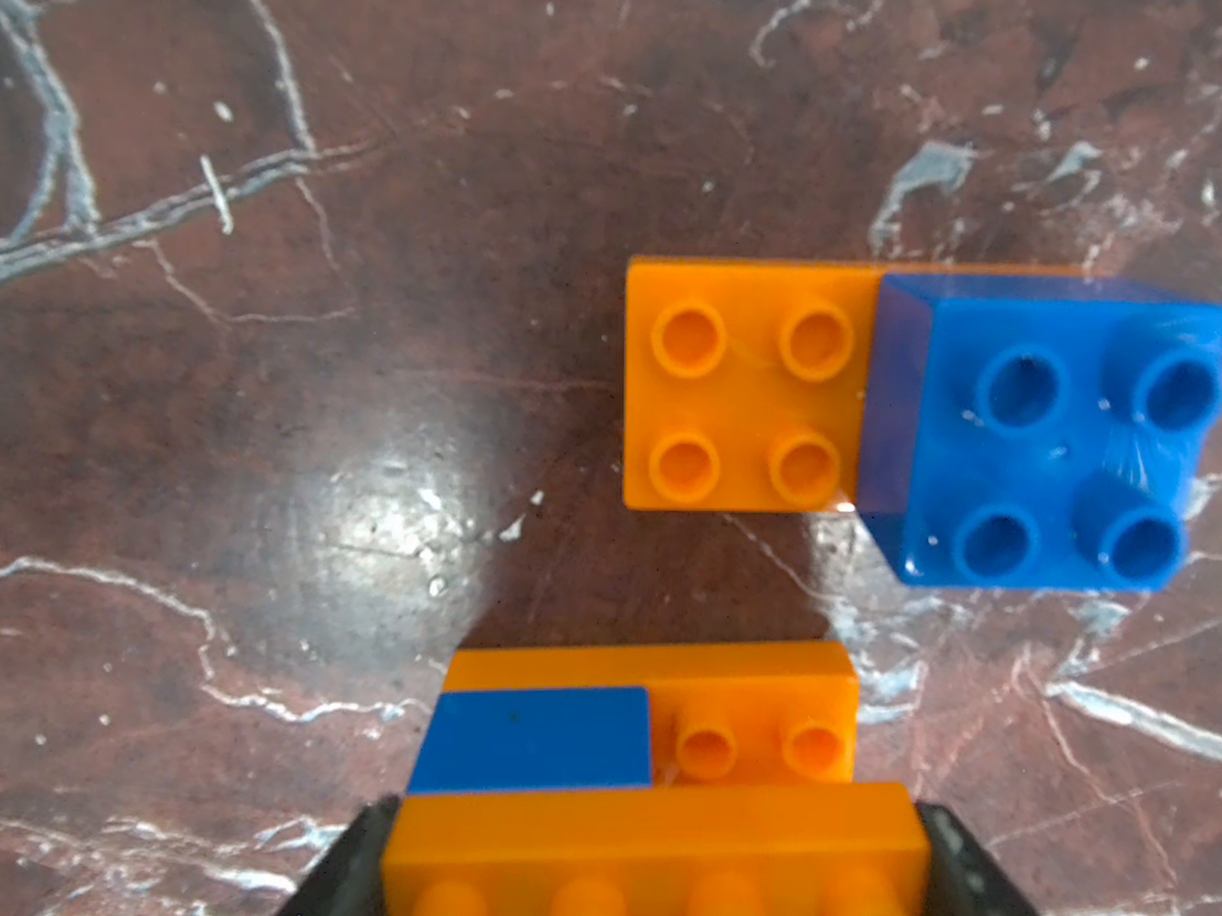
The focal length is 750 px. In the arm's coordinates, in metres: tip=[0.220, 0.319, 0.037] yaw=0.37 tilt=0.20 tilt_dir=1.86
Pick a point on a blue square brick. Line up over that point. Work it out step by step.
Blue square brick: at (502, 738)
Spot straight below the gripper: (655, 841)
Error right in the picture ~ -0.021 m
Error up in the picture ~ 0.006 m
Picture right, in the arm's axes = (cos(yaw), sin(yaw)) = (cos(0.37), sin(0.37)) = (0.932, 0.362)
Picture up, in the arm's axes = (-sin(yaw), cos(yaw)) = (-0.362, 0.932)
Move = error right * picture right + error up * picture up = -0.021 * (0.932, 0.362) + 0.006 * (-0.362, 0.932) = (-0.022, -0.002) m
Target = tip + move = (0.220, 0.319) + (-0.022, -0.002) = (0.198, 0.317) m
Distance to move = sqrt((-0.022)**2 + (-0.002)**2) = 0.022 m
Lined up before moving (within 0.02 m)? 0.022 >= 0.02, so no
